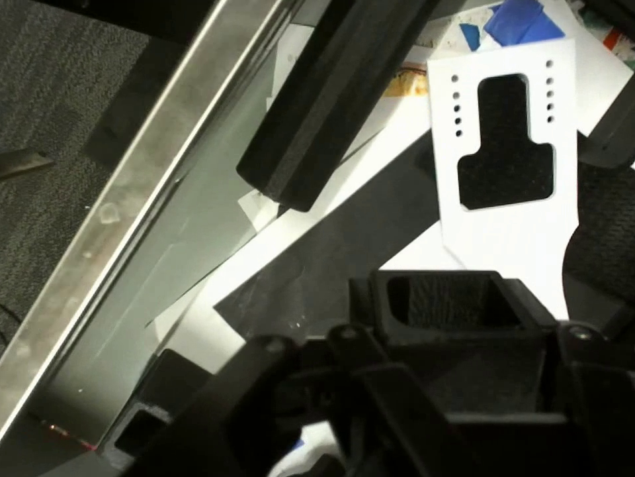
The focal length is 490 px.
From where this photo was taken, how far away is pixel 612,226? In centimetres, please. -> 25.1 centimetres
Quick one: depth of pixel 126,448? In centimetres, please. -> 24.8 centimetres
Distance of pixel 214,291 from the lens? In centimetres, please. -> 26.8 centimetres
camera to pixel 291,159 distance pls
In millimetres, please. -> 208 millimetres
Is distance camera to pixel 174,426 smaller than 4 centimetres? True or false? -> false
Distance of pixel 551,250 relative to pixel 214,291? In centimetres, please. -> 18.1 centimetres
